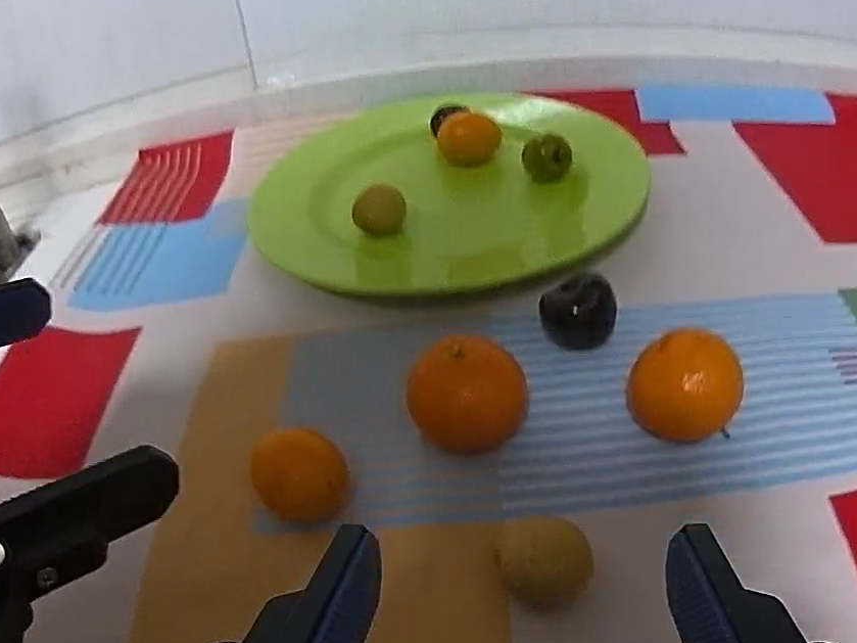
Where would you grab the green plate at (x=597, y=208), its right or left side, to pull it in toward the middle of the image? left
Where, left or right, would the dark fruit at (x=578, y=310) be in a top-bottom flipped copy of the picture? right
Suppose the green plate at (x=597, y=208) gets nudged to the left in the picture; would it end up more centred? yes
